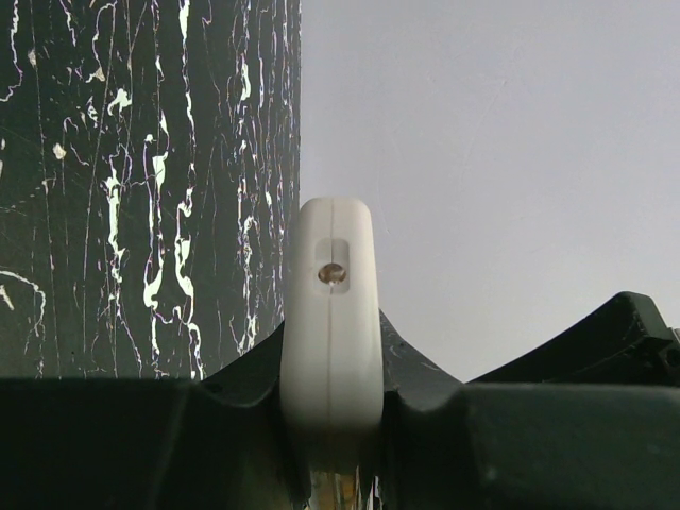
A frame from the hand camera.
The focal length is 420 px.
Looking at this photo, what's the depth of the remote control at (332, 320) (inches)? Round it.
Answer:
about 3 in
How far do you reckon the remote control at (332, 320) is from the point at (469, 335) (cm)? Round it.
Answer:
about 73 cm
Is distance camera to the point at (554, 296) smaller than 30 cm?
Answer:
no
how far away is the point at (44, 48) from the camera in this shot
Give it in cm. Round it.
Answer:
about 17 cm
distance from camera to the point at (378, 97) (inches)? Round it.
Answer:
about 28 in
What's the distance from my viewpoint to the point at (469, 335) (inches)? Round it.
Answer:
about 30 in
